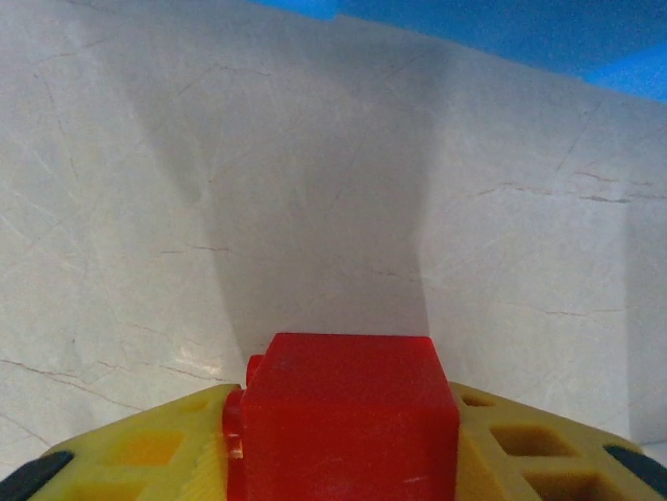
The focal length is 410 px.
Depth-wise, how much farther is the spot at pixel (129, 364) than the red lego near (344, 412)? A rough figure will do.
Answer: Roughly 0.04 meters.
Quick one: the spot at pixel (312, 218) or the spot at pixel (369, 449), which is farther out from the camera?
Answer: The spot at pixel (312, 218) lies farther out.
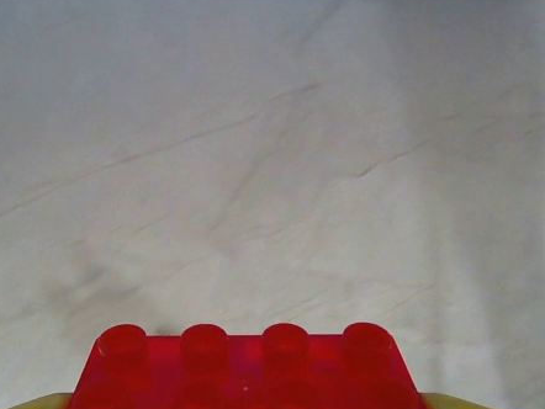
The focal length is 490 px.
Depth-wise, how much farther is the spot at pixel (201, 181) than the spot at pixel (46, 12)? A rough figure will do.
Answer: Roughly 0.04 meters.
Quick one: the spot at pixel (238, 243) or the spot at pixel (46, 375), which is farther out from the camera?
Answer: The spot at pixel (238, 243) lies farther out.
